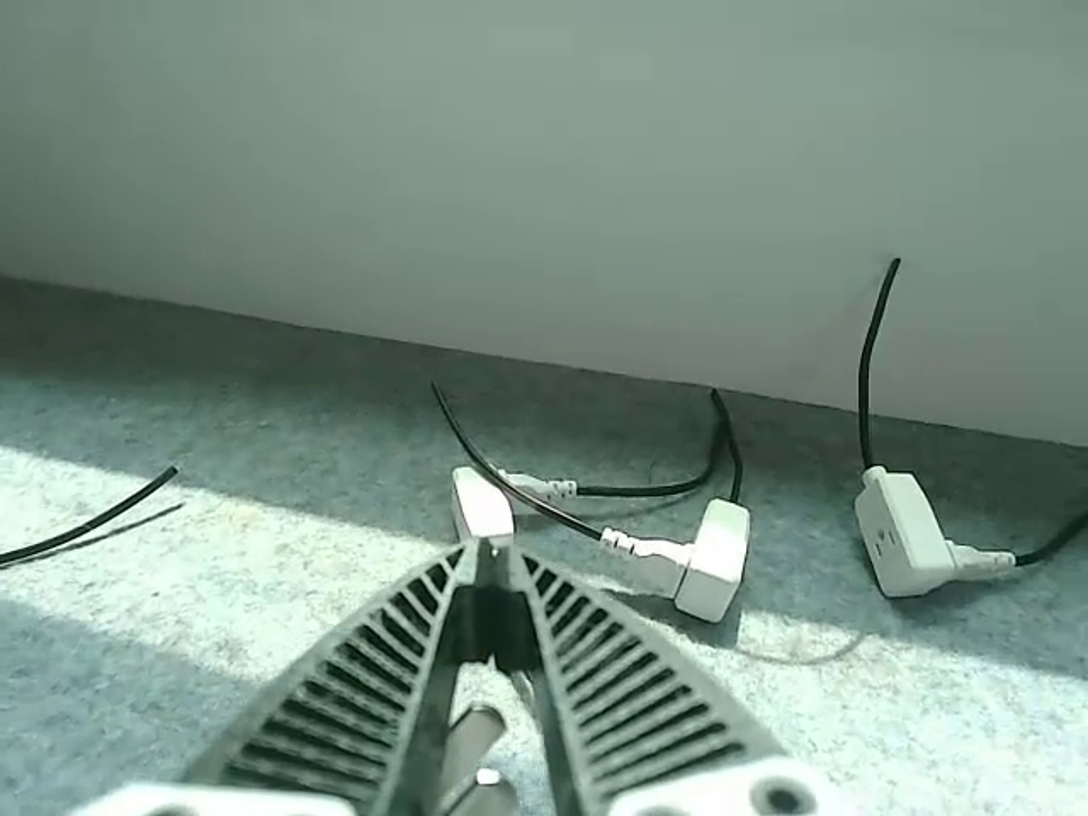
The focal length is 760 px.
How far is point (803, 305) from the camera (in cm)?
43.7
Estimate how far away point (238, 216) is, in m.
0.50
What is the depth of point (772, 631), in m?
0.32
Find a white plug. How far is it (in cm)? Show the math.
Position in the image: (912, 556)
Edge pixels: (882, 592), (937, 523)
Apparent size = sqrt((937 - 882)^2 + (592 - 523)^2) = 88 px
Real size ≈ 3.8 cm
Distance from the camera = focal length * real size / apparent size = 760 * 3.8 / 88 = 32.8 cm
